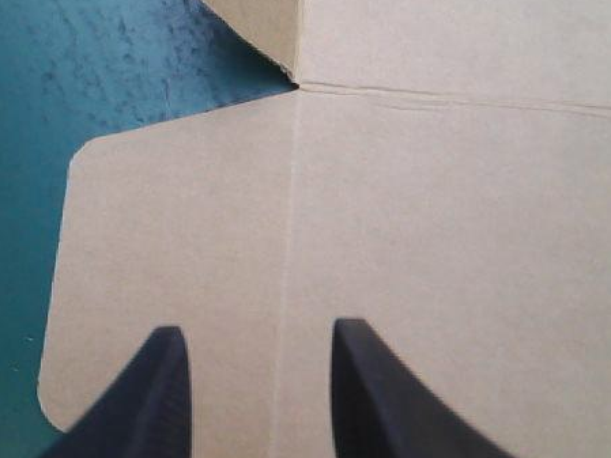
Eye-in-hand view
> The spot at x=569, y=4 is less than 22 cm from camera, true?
no
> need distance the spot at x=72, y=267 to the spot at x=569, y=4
25.0 cm
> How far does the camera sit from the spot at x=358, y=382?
9.7 cm
